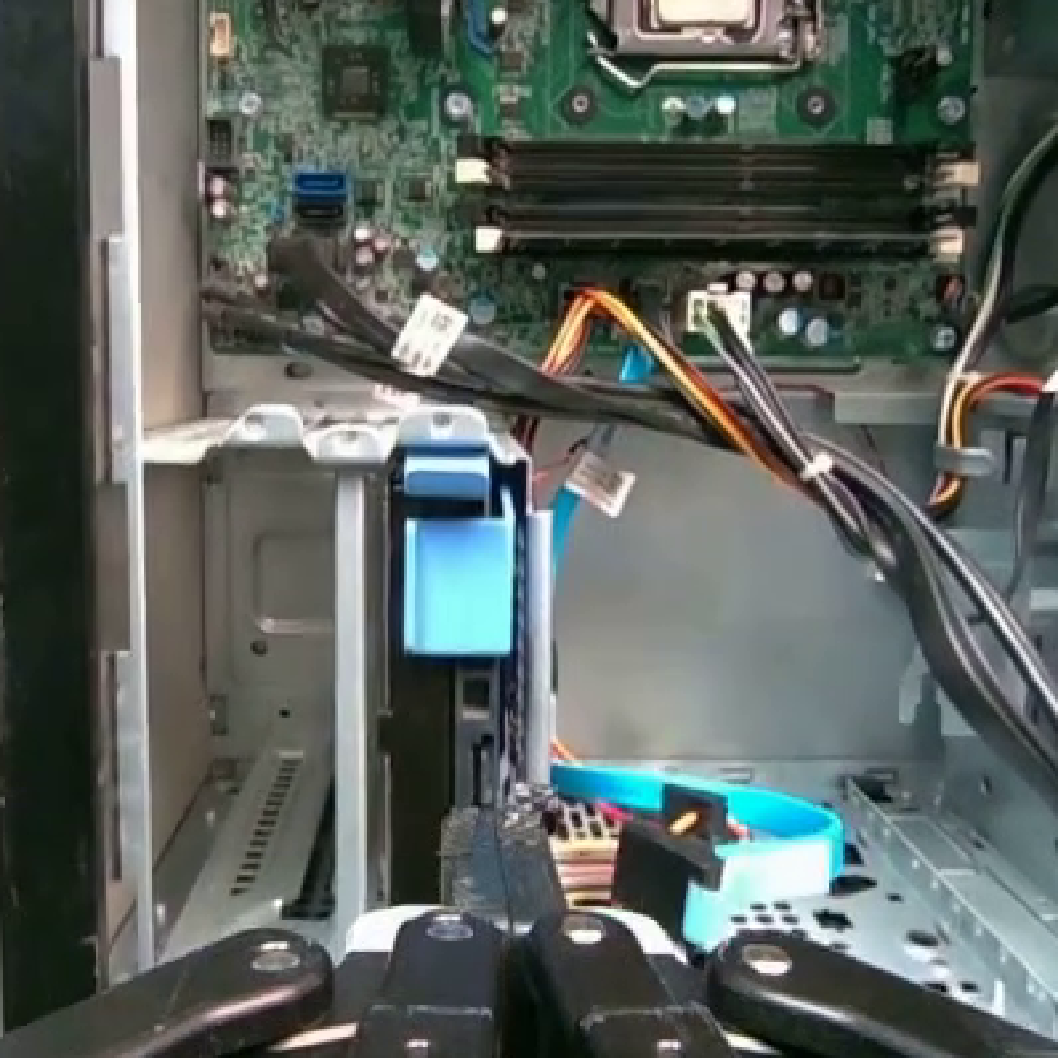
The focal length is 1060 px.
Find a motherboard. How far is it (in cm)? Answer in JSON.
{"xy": [546, 43], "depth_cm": 33.2}
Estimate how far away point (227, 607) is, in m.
0.36
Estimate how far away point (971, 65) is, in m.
0.33
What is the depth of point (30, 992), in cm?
19.2
